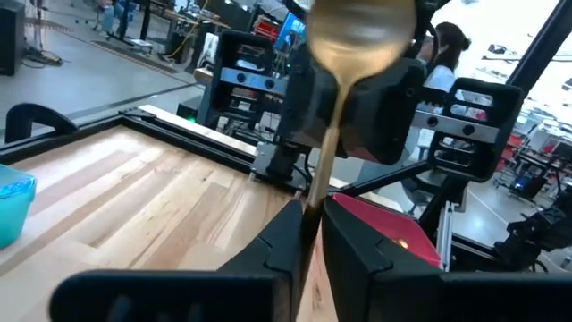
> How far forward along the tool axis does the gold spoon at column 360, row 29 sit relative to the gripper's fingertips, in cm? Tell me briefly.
Still 1.9 cm.
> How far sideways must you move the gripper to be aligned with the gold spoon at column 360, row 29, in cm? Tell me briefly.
Looks like 1.6 cm to the right.
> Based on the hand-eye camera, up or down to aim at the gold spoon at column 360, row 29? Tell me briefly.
Up, in its own frame.
